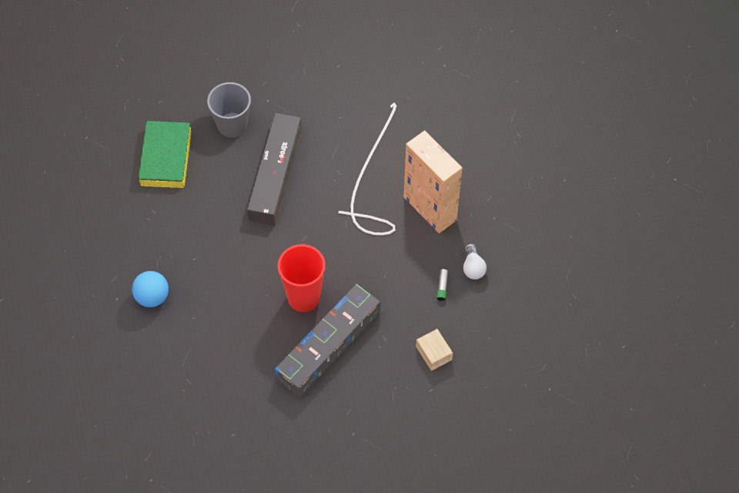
Input: Camera distance of the cup located at (x=302, y=272) (metres)?
Output: 2.48 metres.
Input: How much distance separates the camera from the bulb located at (x=473, y=263) (metres)?
Output: 2.49 metres.
Input: Along the viewing direction, how far away is the sponge located at (x=165, y=154) (metres)?
Output: 2.60 metres.
Input: Is the camera more than 5.9 metres away from point (x=270, y=145)? True or false?
Output: False.
Input: What is the depth value of point (x=446, y=347) (metres)?
Output: 2.43 metres.
Input: Please compute the straight-line distance between the cup located at (x=302, y=272) and point (x=272, y=374). (in metres)
Output: 0.17 metres.
Input: What's the camera's distance to point (x=441, y=289) (metres)?
Output: 2.50 metres.
Input: Tell me how far it is between point (x=302, y=351) and the bulb located at (x=473, y=263). (in metres)
Output: 0.31 metres.
